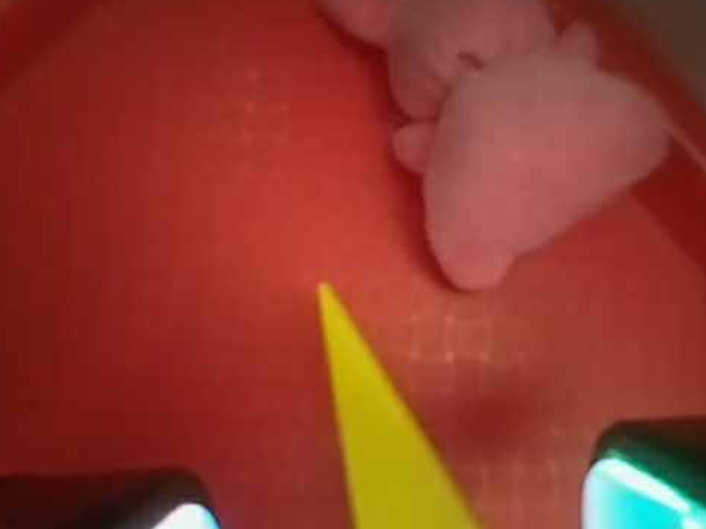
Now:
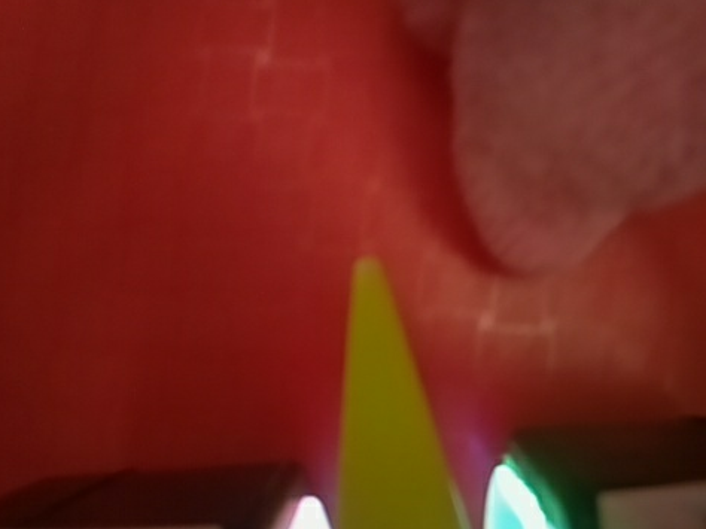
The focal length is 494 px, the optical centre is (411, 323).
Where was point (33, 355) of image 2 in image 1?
[170, 358]
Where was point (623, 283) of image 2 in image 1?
[530, 295]
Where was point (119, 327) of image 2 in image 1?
[228, 337]
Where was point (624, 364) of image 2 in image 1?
[535, 343]
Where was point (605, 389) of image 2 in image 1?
[524, 359]
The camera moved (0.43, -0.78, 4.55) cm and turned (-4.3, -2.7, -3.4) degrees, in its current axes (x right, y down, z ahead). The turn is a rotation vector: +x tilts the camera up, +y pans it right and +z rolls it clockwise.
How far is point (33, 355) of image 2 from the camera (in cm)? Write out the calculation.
Match in image 1: (170, 358)
Lens distortion: too large to triangulate
Estimated depth ≈ 6.6 cm
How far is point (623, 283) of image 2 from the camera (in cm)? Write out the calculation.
Match in image 1: (530, 295)
Lens distortion: small
Without the rotation = (530, 295) rotated by (4.3, 2.7, 3.4) degrees = (558, 265)
Parallax in x = 558 − 623 = -65 px
Pixels from centre = 558 − 411 = 147 px
Depth = (focal length × move right − pixels from centre × move ahead) ÷ parallax = (494 × 0.43 − 147 × 4.55) ÷ (-65) = (212.42 − 668.85) ÷ (-65) = -456.43 ÷ (-65) = 7.0 cm
